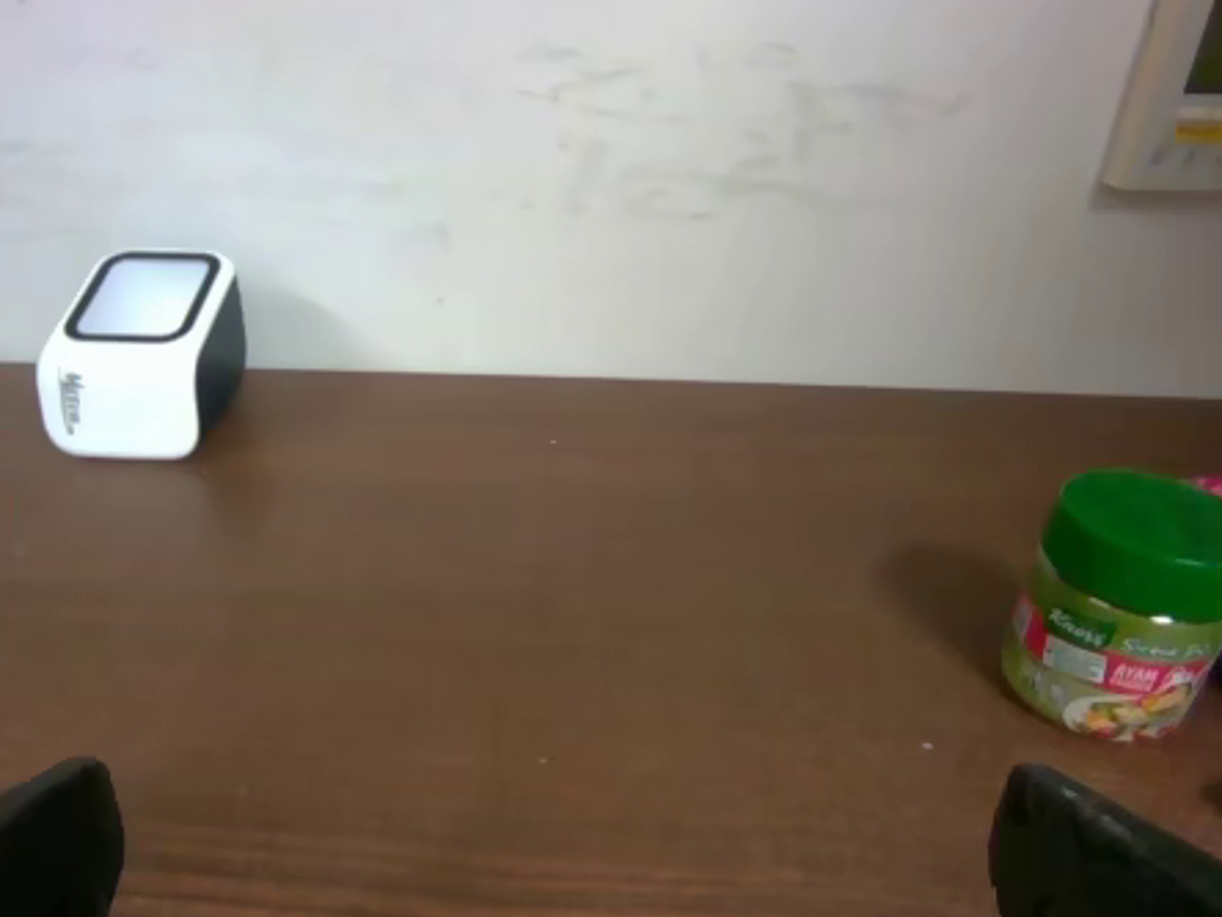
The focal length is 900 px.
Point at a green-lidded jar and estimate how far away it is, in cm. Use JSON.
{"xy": [1149, 563], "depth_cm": 29.5}
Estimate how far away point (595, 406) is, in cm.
58.5
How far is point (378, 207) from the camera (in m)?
0.58
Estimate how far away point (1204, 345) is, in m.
0.60
